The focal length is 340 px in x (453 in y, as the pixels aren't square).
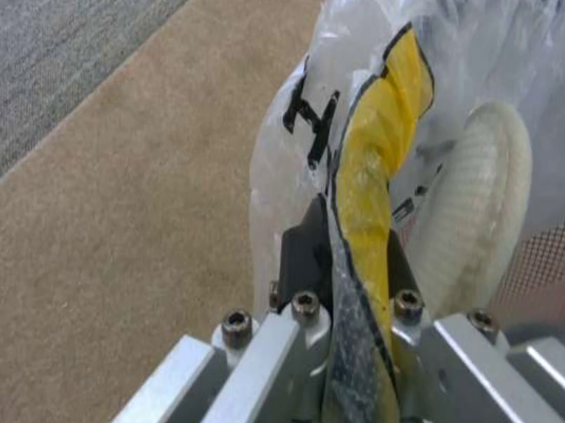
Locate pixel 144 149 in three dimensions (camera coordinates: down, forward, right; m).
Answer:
(-0.068, 0.513, -0.201)

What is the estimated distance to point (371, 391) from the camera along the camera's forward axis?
8.7 centimetres

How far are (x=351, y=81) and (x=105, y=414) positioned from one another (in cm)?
37.8

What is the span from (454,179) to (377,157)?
2.66 inches

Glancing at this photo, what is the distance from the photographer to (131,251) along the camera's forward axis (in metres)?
0.443

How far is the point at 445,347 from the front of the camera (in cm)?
7.6

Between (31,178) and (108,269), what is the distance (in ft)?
0.482

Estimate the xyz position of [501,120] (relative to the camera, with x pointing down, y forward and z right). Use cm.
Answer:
(-2.7, 13.0, 8.8)

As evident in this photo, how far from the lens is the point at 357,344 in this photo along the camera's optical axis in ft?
0.286

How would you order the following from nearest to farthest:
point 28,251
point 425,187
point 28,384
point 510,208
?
point 510,208
point 425,187
point 28,384
point 28,251

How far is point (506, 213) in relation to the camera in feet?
0.409

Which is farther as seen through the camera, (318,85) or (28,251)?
(28,251)

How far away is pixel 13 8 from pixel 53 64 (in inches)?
4.71

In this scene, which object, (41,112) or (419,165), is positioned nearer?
(419,165)

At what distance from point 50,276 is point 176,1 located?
1.494 ft

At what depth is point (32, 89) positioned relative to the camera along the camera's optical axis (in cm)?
52.9

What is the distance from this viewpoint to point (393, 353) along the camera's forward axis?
90mm

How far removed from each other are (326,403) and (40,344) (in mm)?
404

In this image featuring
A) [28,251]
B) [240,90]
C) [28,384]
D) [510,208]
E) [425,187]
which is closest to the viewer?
[510,208]

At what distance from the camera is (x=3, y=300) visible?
394 mm

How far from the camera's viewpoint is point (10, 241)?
16.65 inches

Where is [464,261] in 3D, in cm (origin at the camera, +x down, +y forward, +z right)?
(1.6, 13.5, 7.5)

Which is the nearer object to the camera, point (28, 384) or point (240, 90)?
point (28, 384)
